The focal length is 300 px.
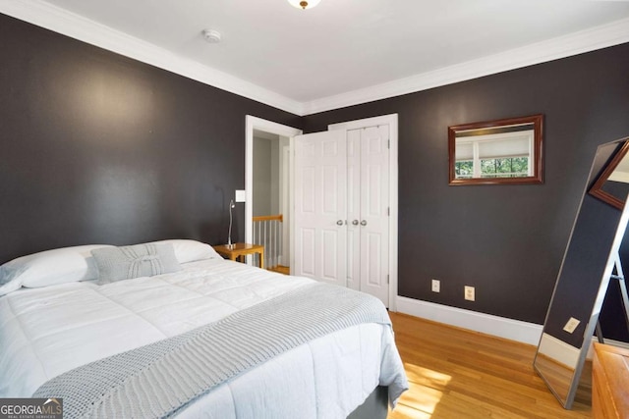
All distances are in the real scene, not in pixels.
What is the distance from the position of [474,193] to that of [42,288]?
340 centimetres

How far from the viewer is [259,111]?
11.8 ft

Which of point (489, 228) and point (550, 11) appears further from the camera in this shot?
point (489, 228)

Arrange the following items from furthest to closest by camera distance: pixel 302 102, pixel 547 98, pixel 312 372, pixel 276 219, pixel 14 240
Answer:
pixel 276 219, pixel 302 102, pixel 547 98, pixel 14 240, pixel 312 372

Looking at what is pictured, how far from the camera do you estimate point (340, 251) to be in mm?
3697

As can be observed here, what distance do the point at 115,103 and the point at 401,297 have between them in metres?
3.32

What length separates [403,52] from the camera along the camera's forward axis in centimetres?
267

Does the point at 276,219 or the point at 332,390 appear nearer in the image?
the point at 332,390

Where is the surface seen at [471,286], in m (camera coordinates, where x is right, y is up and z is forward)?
(1.54, -0.75, 2.92)

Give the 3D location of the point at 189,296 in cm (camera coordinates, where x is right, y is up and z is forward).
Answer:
(-68, -47, 161)

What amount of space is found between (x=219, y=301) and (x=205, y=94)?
2344 millimetres

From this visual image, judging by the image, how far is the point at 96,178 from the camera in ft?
7.64

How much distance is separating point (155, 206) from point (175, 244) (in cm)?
48

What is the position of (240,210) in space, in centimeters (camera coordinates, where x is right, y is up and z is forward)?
(-85, -1, 340)

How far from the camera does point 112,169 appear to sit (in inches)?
95.0

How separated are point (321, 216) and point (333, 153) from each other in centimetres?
81

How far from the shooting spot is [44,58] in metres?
2.09

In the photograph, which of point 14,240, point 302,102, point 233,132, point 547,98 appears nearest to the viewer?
point 14,240

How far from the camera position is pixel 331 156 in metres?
3.76

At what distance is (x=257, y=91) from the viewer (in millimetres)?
3494

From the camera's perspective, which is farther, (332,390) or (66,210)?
(66,210)

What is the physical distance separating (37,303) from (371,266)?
9.50 feet

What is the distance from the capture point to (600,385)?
0.92m
